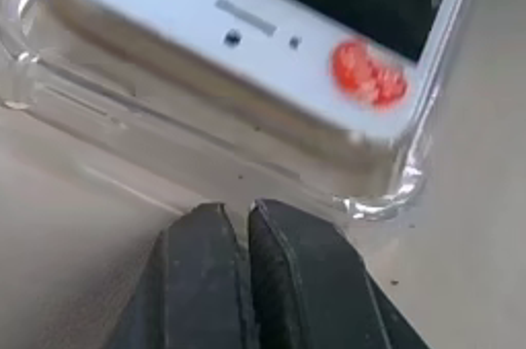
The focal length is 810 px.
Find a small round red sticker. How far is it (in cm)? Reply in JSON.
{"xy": [370, 81], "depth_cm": 11.1}
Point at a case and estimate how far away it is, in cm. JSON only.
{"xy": [157, 138], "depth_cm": 10.9}
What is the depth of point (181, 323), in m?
0.068
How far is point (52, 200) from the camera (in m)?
0.106
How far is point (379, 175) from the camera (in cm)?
10.9
